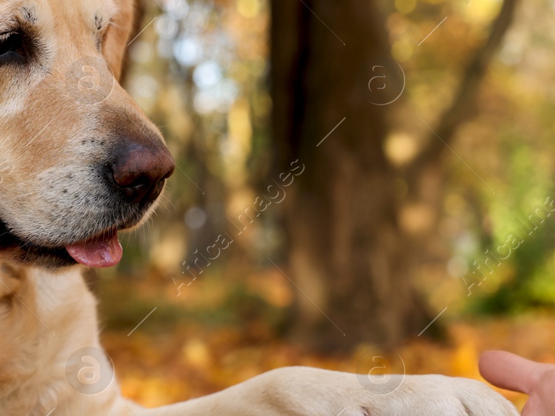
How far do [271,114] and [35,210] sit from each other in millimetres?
5641

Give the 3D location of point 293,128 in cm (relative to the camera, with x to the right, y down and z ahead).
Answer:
(14, -70, 739)

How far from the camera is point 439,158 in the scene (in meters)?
9.94

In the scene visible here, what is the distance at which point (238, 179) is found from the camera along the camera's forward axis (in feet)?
68.9

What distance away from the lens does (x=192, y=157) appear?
21.4 metres

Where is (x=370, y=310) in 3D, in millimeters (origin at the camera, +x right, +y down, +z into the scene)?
(784, 865, 7055)

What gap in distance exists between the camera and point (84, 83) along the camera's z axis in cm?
223

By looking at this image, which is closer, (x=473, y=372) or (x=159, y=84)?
(x=473, y=372)

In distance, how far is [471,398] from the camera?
75.5 inches

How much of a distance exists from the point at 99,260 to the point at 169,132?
1774 cm

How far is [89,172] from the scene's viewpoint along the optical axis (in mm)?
2098

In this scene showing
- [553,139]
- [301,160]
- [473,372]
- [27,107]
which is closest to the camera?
[27,107]

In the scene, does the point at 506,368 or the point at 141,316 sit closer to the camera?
the point at 506,368

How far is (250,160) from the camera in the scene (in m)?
17.5

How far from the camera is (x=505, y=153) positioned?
2526cm

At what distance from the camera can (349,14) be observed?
23.2ft

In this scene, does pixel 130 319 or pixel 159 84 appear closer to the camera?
pixel 130 319

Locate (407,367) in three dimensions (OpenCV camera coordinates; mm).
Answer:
(969, 1199, 6279)

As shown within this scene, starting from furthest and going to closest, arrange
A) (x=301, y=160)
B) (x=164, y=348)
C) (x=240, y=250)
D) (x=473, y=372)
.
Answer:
(x=240, y=250)
(x=164, y=348)
(x=301, y=160)
(x=473, y=372)

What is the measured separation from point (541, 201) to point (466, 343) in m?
5.01

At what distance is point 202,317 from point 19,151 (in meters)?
8.28

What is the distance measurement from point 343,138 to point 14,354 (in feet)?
16.9

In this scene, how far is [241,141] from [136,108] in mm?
20441
